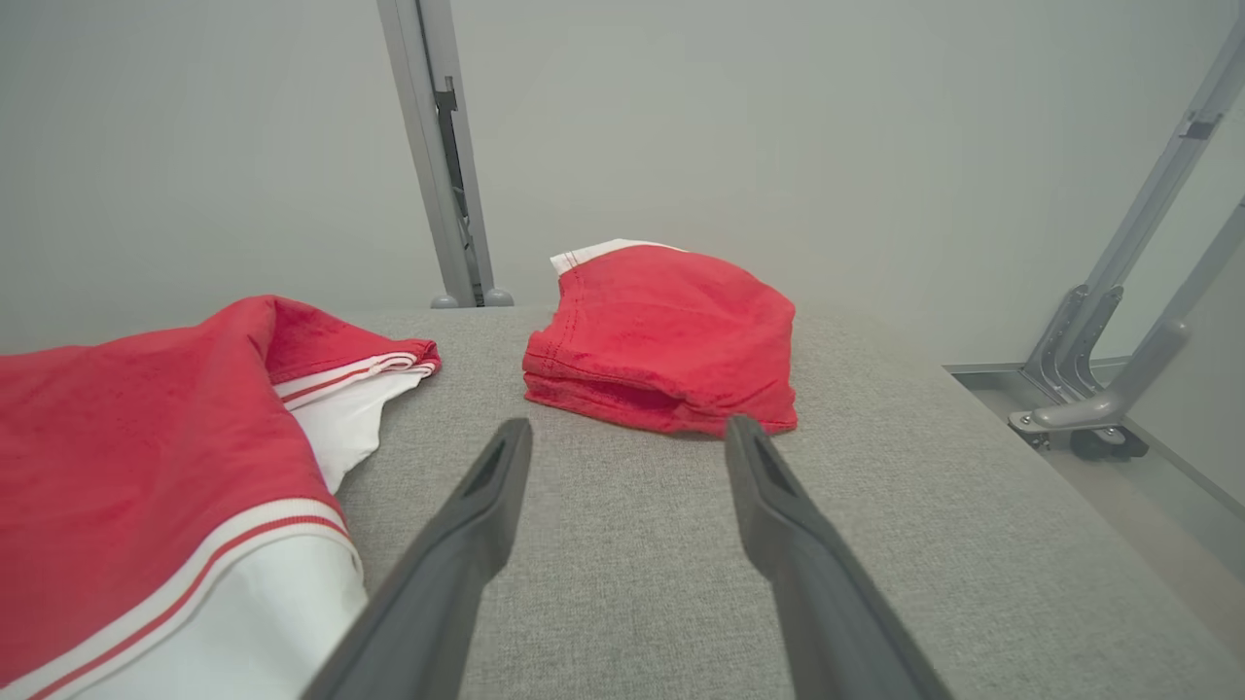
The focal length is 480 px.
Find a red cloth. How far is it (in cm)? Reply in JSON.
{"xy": [658, 356], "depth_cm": 26.6}
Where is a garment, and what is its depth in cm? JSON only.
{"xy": [161, 477], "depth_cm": 18.5}
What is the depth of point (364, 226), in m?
0.611
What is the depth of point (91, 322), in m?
0.628
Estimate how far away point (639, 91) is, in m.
0.566
